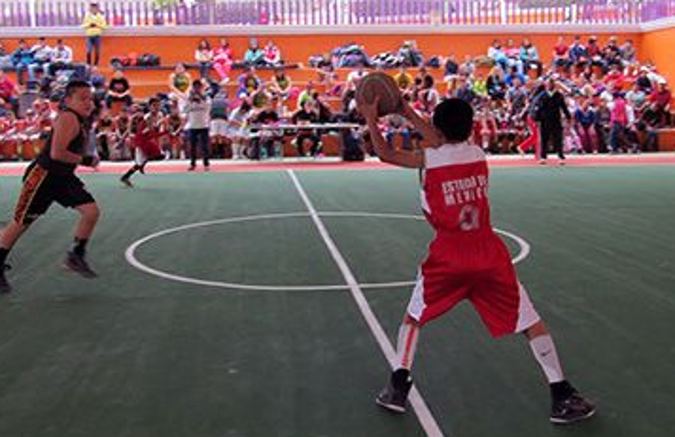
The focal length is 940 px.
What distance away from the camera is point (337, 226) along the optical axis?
36.1 ft

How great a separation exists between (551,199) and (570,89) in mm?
12656

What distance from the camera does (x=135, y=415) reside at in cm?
456

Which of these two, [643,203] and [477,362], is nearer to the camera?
[477,362]

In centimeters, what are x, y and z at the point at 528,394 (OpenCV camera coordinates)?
(97, 89, 475)

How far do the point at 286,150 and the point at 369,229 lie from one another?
1352 cm

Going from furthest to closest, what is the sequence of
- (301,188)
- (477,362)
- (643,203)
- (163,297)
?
1. (301,188)
2. (643,203)
3. (163,297)
4. (477,362)

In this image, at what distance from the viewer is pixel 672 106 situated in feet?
85.3

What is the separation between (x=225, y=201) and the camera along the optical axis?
45.1 ft

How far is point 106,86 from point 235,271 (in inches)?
737

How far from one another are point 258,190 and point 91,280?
7.77 metres

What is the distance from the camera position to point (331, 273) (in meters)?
8.06

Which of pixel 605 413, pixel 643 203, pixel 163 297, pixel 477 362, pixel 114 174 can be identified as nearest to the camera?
pixel 605 413

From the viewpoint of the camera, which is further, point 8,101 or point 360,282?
point 8,101

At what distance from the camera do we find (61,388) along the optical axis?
5001mm

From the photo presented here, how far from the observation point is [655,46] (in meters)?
28.8

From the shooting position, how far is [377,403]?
4635 mm

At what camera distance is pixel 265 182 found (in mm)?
16933

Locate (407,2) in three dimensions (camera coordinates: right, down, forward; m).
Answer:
(2.21, -6.79, 29.77)

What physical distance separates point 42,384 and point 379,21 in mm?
25520

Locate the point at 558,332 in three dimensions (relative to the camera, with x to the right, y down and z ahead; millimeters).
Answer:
(1403, 719, 5950)

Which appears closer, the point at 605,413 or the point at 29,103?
the point at 605,413

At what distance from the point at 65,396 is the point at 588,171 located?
14.8 m
